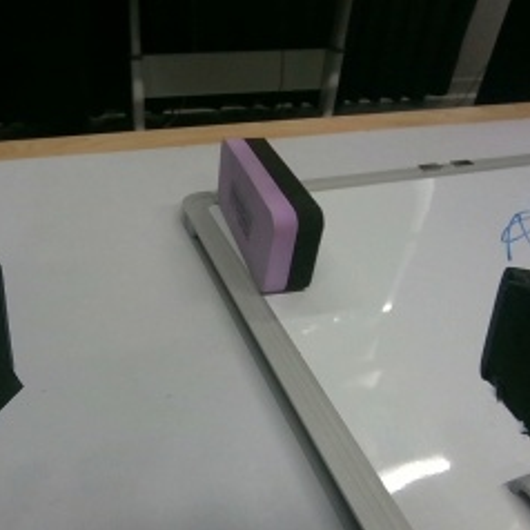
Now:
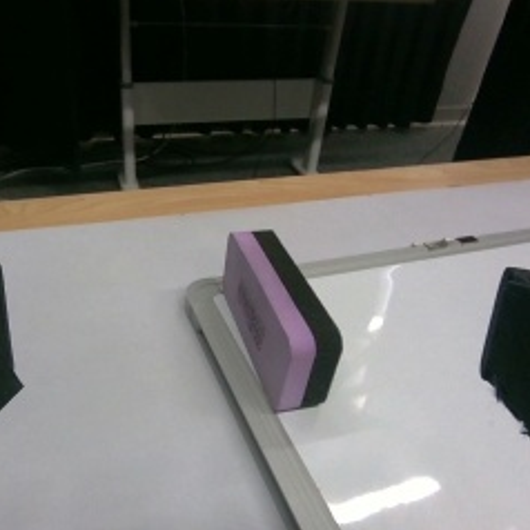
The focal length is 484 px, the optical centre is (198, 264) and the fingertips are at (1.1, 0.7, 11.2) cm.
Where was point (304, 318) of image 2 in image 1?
[288, 199]
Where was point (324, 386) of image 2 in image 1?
[307, 267]
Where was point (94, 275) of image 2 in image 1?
[96, 193]
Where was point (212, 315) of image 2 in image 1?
[207, 221]
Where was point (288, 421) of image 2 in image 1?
[274, 301]
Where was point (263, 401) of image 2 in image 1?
[251, 286]
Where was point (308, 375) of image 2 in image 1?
[292, 251]
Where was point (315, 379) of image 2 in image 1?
[298, 258]
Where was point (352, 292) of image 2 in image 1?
[347, 205]
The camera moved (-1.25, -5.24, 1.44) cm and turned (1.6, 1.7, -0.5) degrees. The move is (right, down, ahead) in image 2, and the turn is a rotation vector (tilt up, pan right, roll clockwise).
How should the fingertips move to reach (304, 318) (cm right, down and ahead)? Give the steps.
In image 1: (288, 199)
Lens distortion: small
Corrected for the turn = (288, 199) rotated by (-1.6, -1.7, 0.5) degrees = (273, 214)
Shift in y = 214 − 318 = -104 px
Pixels from centre = 214 − 264 = -50 px
Depth = (focal length × move down − pixels from centre × move ahead) / shift = (484 × (-5.24) − (-50) × 1.44) / (-104) = (-2536.16 − (-72)) / (-104) = -2464.16 / (-104) = 23.7 cm
Right of the camera = (x − centre x) × depth / focal length = (304 − 198) × 23.7 / 484 = 5.2 cm
Down from the camera = (y − centre y) × depth / focal length = (318 − 264) × 23.7 / 484 = 2.6 cm
Offset = (right, down, depth) − fingertips = (5.2, 2.6, 23.7) − (1.1, 0.7, 11.2) = (4.1, 1.9, 12.5) cm
Between the fingers? no
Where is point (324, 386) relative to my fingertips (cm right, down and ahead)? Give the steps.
In image 1: (307, 267)
Lens distortion: small
Corrected for the turn = (307, 267) rotated by (-1.6, -1.7, 0.5) degrees = (292, 281)
Shift in y = 281 − 386 = -105 px
Pixels from centre = 281 − 264 = 17 px
Depth = (focal length × move down − pixels from centre × move ahead) / shift = (484 × (-5.24) − 17 × 1.44) / (-105) = (-2536.16 − 24.48) / (-105) = -2560.64 / (-105) = 24.4 cm
Right of the camera = (x − centre x) × depth / focal length = (324 − 198) × 24.4 / 484 = 6.4 cm
Down from the camera = (y − centre y) × depth / focal length = (386 − 264) × 24.4 / 484 = 6.2 cm
Offset = (right, down, depth) − fingertips = (6.4, 6.2, 24.4) − (1.1, 0.7, 11.2) = (5.3, 5.5, 13.2) cm
Between the fingers? no
